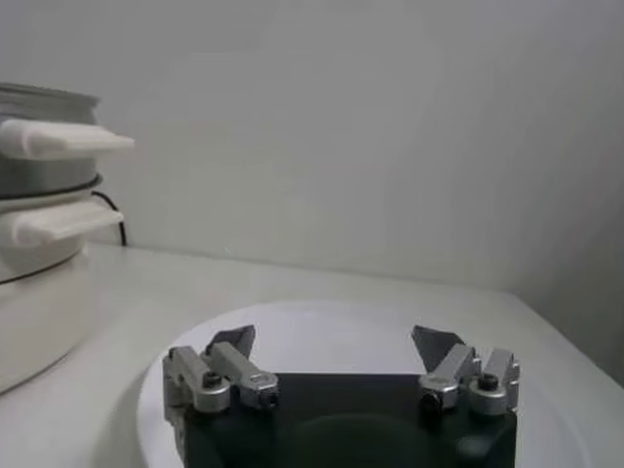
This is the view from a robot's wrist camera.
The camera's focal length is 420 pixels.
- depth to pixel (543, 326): 54.6 centimeters
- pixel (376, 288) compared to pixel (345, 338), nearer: Pixel (345, 338)
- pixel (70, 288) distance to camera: 35.0 centimeters
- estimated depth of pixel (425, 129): 60.7 centimeters
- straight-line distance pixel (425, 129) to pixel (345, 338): 33.7 centimeters
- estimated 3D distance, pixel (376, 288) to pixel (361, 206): 12.6 centimeters
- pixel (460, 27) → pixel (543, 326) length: 42.0 centimeters
